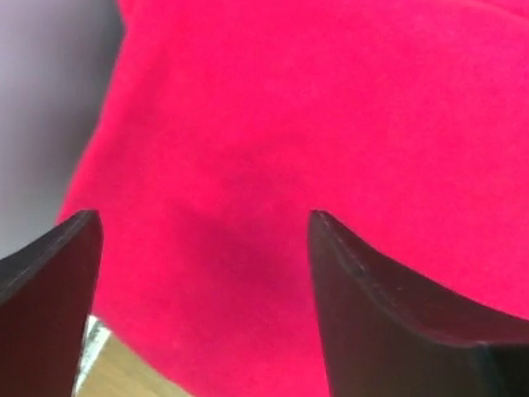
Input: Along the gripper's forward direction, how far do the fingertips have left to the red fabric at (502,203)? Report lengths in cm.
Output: Roughly 1.8 centimeters ahead of the tips.
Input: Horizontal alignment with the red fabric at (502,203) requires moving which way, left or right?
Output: My answer: right.
